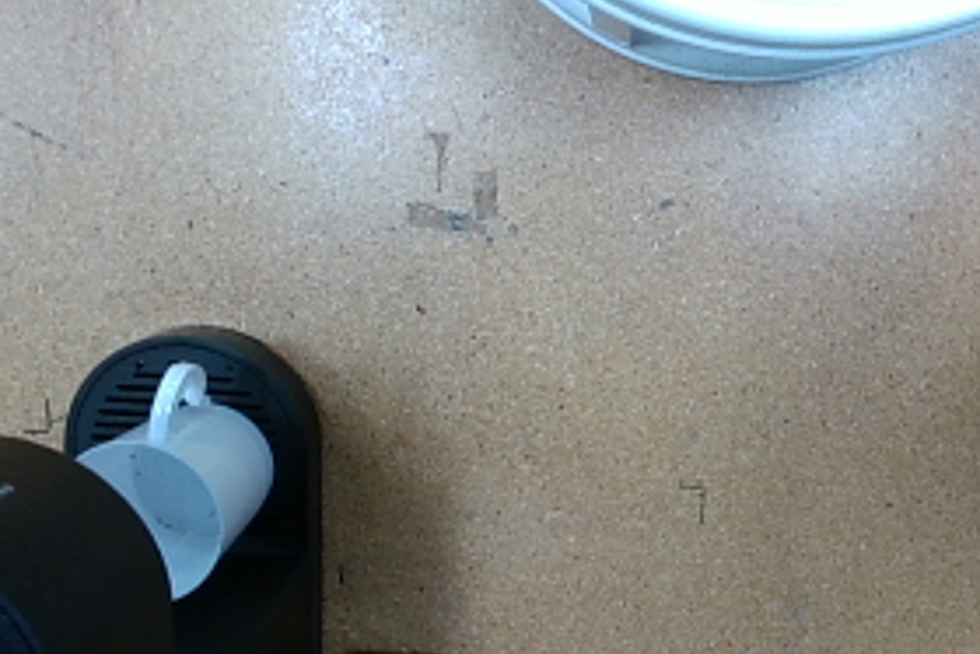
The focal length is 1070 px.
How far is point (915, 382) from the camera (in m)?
0.542
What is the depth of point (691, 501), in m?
0.558
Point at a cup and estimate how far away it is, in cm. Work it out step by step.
Pixel: (194, 470)
Edges: (134, 427), (236, 533)
Span in the image = sqrt((236 - 134)**2 + (533 - 427)**2) = 147 px
Real span ~ 6.4 cm
Distance from the camera = focal length * real span / span in the image = 1070 * 6.4 / 147 = 46.6 cm
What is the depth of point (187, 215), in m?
0.532
